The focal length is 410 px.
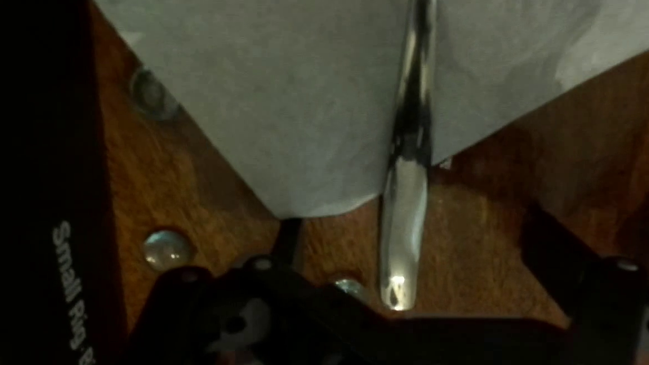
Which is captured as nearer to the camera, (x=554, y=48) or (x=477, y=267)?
(x=554, y=48)

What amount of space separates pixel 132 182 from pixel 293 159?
5.9 cm

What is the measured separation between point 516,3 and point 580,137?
2.13 inches

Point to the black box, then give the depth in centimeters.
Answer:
[41,200], 11.1 centimeters

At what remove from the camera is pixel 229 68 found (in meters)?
0.128

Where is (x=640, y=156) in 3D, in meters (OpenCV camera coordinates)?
(0.114, -0.010, 0.144)

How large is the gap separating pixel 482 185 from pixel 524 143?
21mm

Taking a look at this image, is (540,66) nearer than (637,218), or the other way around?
(540,66)

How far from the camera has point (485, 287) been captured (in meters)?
0.171

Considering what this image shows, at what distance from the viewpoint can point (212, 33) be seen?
123 millimetres

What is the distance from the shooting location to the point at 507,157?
0.473ft

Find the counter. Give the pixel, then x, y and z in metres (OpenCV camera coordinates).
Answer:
(466, 267), at (0.058, 0.035, 0.166)

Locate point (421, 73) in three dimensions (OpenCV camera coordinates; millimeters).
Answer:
(30, -34, 127)

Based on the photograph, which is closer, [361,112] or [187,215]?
[361,112]

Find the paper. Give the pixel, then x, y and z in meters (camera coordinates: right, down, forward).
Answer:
(288,89), at (-0.011, -0.030, 0.131)

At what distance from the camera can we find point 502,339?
8.8cm

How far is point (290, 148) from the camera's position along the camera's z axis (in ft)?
0.462

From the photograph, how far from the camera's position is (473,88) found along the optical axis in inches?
5.15

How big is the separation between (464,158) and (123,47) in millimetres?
119

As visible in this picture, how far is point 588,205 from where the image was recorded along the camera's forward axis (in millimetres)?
153
